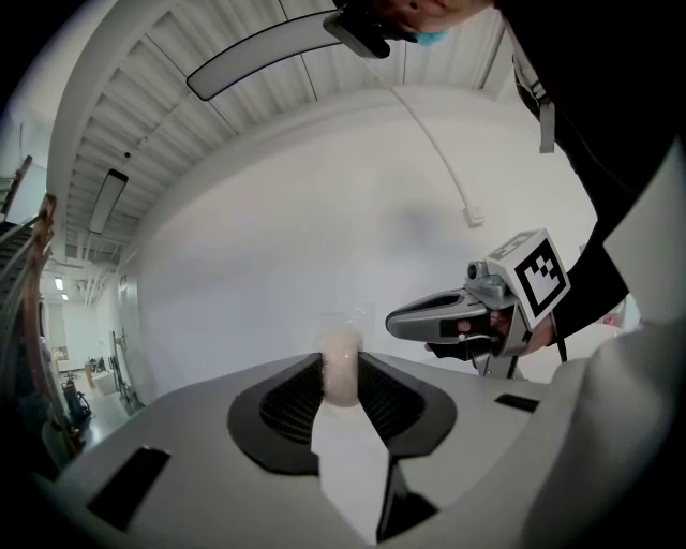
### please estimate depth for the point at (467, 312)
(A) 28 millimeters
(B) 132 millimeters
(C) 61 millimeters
(B)

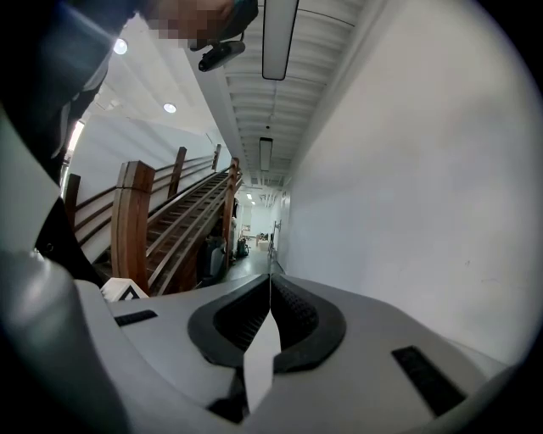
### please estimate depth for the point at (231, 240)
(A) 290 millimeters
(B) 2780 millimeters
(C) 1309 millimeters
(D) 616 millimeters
(B)

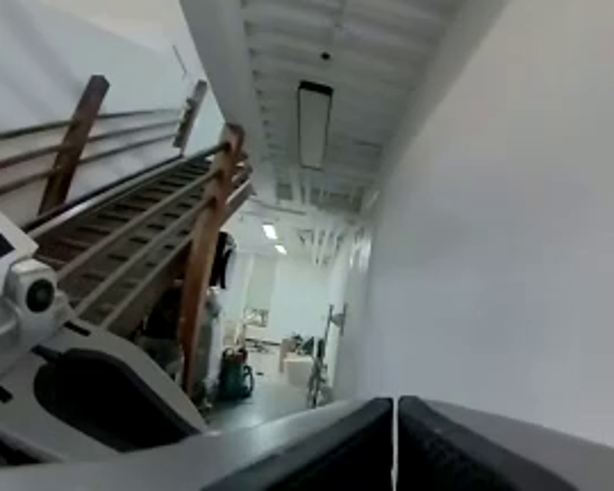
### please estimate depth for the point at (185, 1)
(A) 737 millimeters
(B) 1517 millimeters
(B)

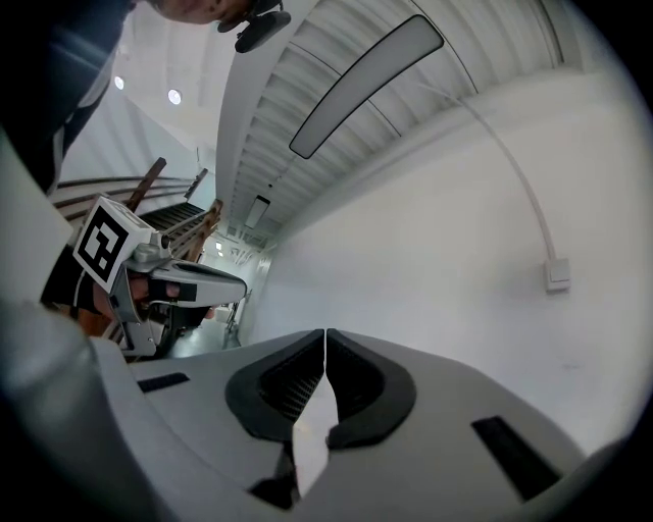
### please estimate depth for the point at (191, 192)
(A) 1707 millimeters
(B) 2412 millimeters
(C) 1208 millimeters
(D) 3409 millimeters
(D)

